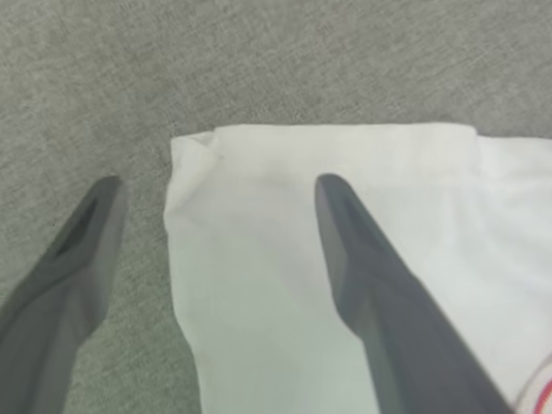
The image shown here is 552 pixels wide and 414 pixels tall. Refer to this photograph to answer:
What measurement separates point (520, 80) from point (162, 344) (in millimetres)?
136

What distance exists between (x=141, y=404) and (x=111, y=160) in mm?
70

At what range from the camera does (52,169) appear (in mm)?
135

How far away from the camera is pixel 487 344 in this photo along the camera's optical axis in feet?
0.48

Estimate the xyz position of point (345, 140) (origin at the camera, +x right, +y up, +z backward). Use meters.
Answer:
(0.021, 0.020, -0.144)

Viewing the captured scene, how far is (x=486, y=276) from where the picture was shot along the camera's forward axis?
0.482 ft

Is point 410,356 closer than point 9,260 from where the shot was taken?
Yes

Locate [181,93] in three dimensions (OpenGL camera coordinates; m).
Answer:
(-0.028, 0.034, -0.140)

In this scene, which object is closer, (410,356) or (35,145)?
(410,356)

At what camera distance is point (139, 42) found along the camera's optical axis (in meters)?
0.14

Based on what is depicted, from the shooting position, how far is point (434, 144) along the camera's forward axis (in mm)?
145

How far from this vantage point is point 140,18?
0.14 m

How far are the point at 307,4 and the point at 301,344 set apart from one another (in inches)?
4.00

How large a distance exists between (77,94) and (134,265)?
0.05 metres

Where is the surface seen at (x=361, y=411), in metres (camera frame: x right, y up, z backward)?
(0.023, -0.056, -0.139)

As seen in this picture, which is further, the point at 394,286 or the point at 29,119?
the point at 29,119

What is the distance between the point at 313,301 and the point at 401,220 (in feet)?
0.12

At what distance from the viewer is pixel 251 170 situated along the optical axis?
141 mm

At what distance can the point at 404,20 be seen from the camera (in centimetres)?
14.8

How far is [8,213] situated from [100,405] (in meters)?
0.06

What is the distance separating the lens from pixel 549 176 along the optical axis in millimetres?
148
